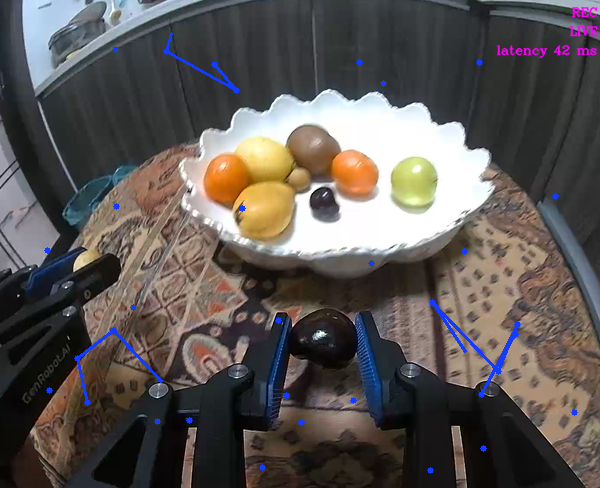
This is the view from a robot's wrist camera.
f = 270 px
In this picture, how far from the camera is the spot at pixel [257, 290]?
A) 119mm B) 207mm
B
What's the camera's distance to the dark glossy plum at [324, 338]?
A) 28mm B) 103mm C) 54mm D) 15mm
B
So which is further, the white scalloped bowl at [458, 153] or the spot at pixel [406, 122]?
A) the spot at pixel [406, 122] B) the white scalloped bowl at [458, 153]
A
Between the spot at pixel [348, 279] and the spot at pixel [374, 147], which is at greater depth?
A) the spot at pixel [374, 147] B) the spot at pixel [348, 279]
A
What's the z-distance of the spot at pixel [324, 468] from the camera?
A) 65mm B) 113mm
B
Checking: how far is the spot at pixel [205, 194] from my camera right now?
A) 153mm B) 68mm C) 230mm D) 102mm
C
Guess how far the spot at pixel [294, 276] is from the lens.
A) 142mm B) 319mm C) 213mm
C
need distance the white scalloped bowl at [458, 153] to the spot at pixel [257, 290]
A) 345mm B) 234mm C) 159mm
B
